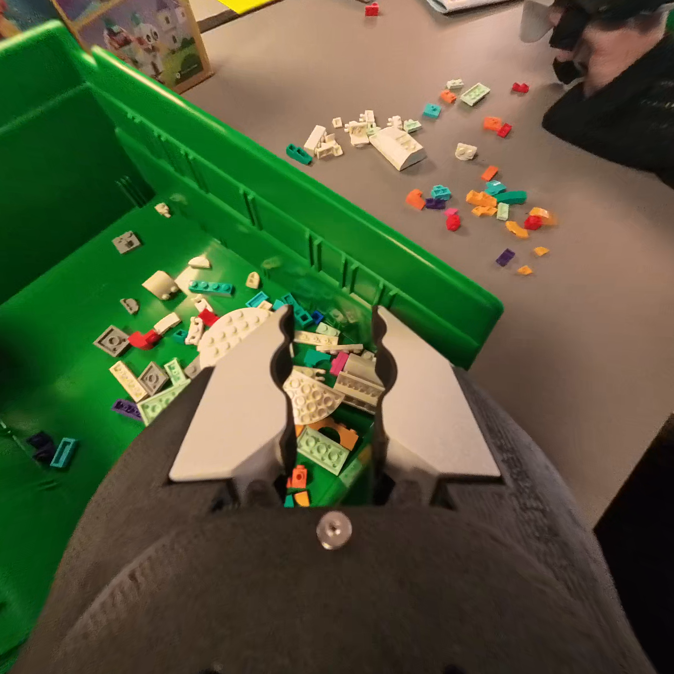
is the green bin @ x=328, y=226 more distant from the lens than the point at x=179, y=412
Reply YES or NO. YES
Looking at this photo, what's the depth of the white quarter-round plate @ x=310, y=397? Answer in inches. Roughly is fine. 7in
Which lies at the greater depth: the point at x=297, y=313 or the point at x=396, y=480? the point at x=297, y=313
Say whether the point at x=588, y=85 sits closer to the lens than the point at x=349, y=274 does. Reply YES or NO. NO
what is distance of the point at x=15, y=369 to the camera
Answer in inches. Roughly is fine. 7in
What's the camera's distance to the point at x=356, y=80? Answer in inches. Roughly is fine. 12in
